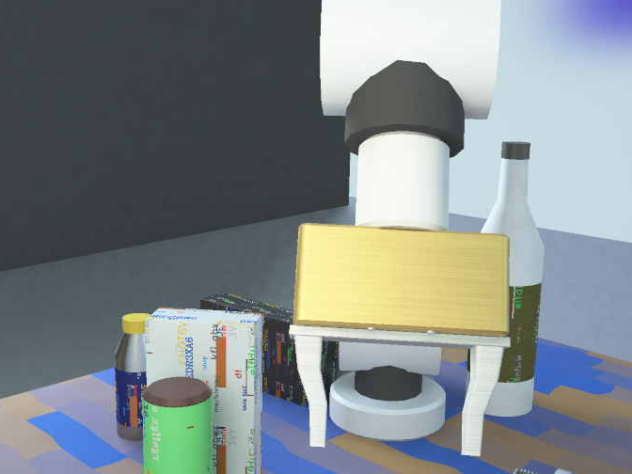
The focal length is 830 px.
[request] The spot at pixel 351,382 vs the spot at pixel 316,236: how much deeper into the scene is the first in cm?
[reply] 43.9 cm
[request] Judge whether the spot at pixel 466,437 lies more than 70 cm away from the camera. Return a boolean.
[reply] false
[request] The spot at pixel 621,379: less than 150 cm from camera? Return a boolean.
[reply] true
